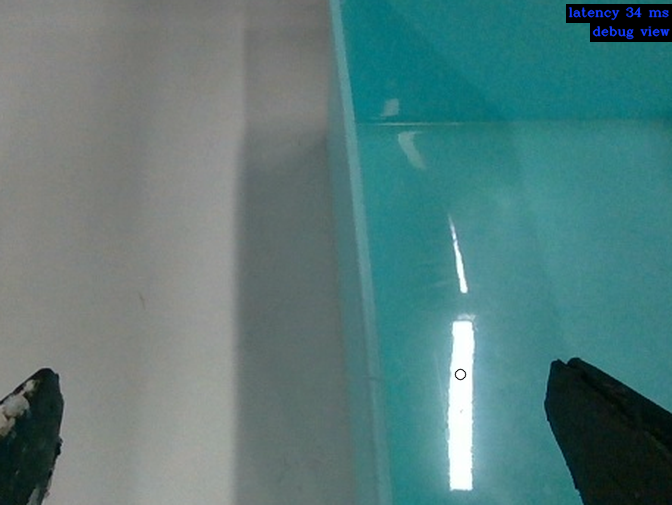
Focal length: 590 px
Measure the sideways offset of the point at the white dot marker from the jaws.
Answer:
Right: 7.6cm.
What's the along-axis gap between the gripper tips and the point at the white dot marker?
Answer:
11.2cm.
